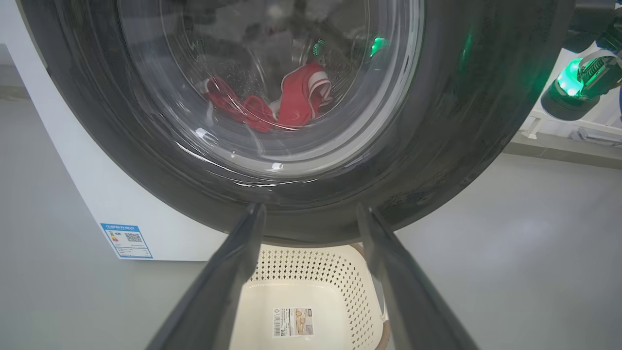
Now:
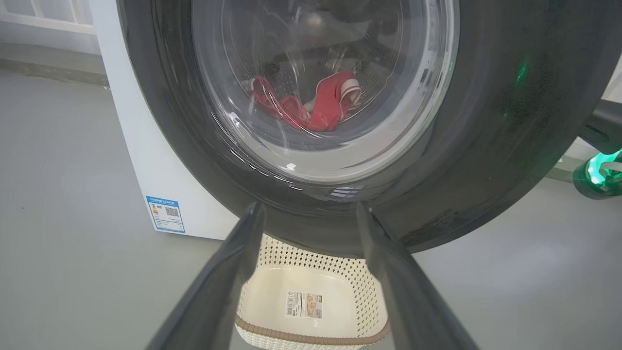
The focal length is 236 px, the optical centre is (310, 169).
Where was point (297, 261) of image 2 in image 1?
[281, 274]
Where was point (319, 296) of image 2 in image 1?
[308, 310]
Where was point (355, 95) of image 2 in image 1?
[325, 89]
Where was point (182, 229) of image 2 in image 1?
[149, 255]
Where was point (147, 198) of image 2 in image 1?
[103, 226]
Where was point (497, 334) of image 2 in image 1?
[494, 323]
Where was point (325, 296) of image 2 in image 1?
[315, 309]
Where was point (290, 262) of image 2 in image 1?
[274, 276]
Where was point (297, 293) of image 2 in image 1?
[284, 310]
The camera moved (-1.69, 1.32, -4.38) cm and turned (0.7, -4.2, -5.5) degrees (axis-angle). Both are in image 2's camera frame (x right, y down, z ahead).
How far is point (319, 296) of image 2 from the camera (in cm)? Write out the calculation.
Match in image 1: (308, 310)
Lens distortion: small
Corrected for the turn = (308, 310) rotated by (-0.7, 4.2, 5.5) degrees = (312, 314)
Parallax in y = 314 - 296 = 18 px
Pixels from centre = 314 - 169 = 145 px
Depth = (focal length × move down - pixels from centre × move ahead) / parallax = (236 × 1.32 - 145 × (-4.38)) / 18 = (311.52 - (-635.1)) / 18 = 946.62 / 18 = 52.6 cm
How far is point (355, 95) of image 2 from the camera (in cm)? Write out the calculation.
Match in image 1: (325, 89)
Lens distortion: small
Corrected for the turn = (325, 89) rotated by (-0.7, 4.2, 5.5) degrees = (350, 94)
Parallax in x = 350 - 355 = -5 px, too small to triangulate
Estimated depth ≈ 44.0 cm
